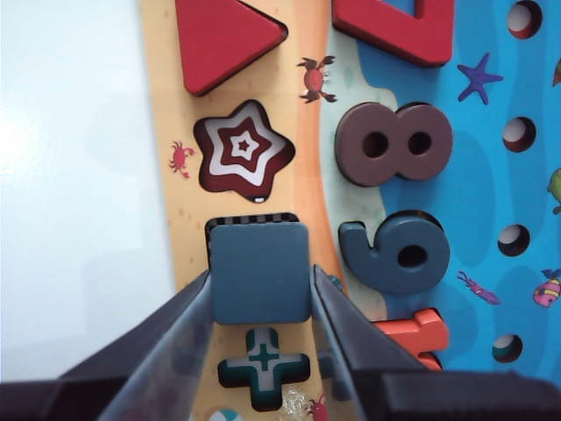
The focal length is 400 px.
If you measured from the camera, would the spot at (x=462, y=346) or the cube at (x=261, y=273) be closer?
The cube at (x=261, y=273).
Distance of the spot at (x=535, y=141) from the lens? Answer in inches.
About 5.6 inches.
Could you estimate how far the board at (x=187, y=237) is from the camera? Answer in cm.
About 14.3 centimeters.
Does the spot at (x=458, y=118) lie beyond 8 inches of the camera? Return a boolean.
False
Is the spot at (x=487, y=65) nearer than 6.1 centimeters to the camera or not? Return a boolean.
False
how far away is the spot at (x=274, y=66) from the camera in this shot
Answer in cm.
About 13.2 centimeters.
